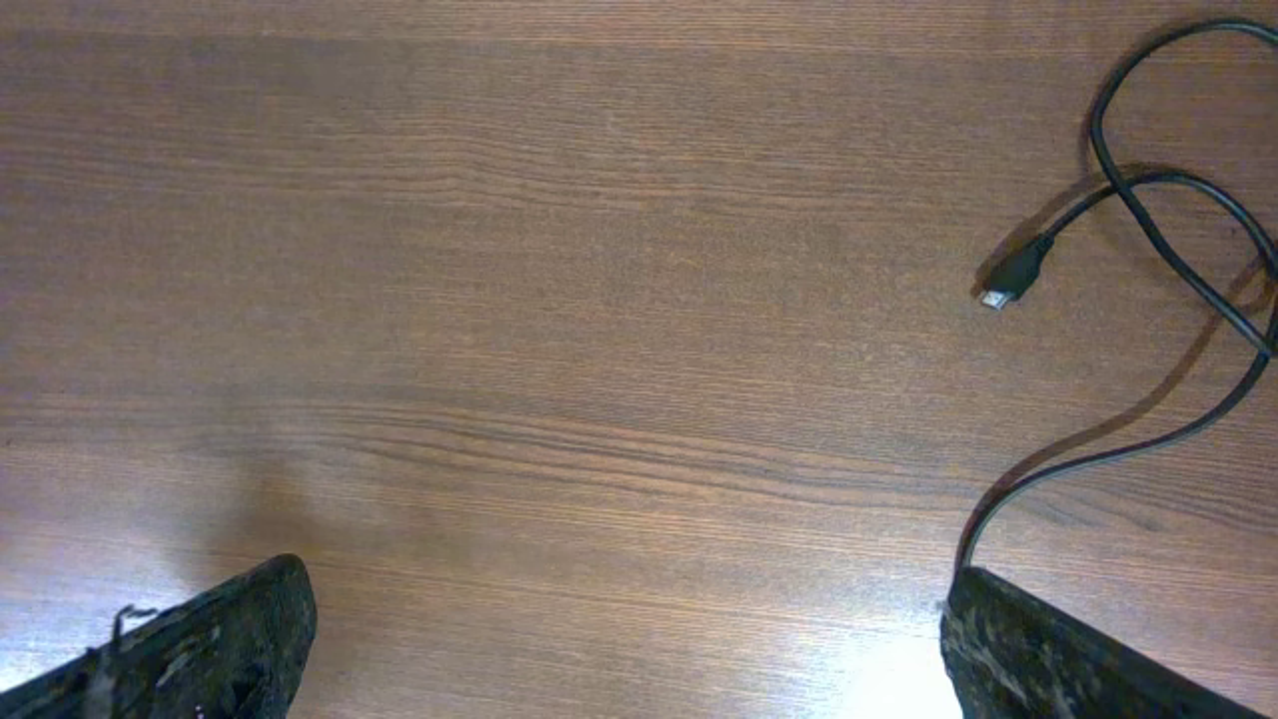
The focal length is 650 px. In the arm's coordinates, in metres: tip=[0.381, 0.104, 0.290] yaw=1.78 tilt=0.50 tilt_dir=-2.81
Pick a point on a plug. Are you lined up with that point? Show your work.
Plug: pixel (1009, 280)
Spot straight below the gripper: (668, 446)
Offset right in the picture ≈ 0.200 m
Offset up in the picture ≈ 0.100 m
Picture right, in the arm's axes = (cos(yaw), sin(yaw)) = (cos(1.78), sin(1.78)) = (-0.208, 0.978)
Picture up, in the arm's axes = (-sin(yaw), cos(yaw)) = (-0.978, -0.208)
Move = offset right × picture right + offset up × picture up = 0.200 × (-0.208, 0.978) + 0.100 × (-0.978, -0.208) = (-0.139, 0.175) m
Goal = tip + move = (0.381, 0.104) + (-0.139, 0.175) = (0.242, 0.279) m
Distance to move = √((-0.139)² + 0.175²) = 0.223 m
Lined up (within 0.02 m)? 0.223 ≥ 0.02, so no
